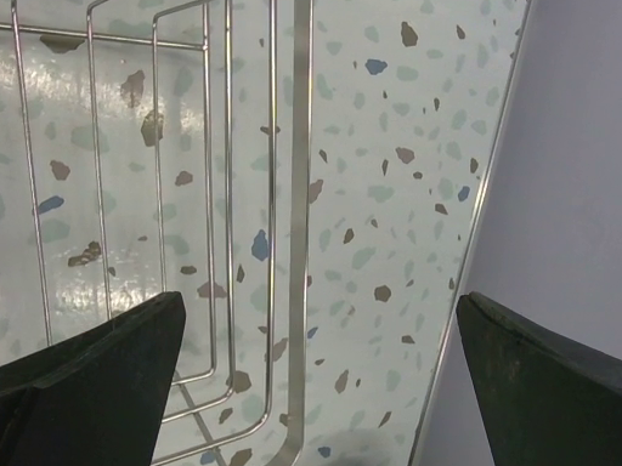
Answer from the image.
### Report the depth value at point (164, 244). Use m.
Maybe 0.295 meters.

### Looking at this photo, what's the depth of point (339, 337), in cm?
The camera is 38.3 centimeters from point (339, 337).

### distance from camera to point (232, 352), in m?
Somewhere near 0.335 meters.

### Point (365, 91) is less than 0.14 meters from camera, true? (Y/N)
N.

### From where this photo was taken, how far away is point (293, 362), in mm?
About 365 millimeters from the camera.

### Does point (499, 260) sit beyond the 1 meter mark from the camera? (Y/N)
N.

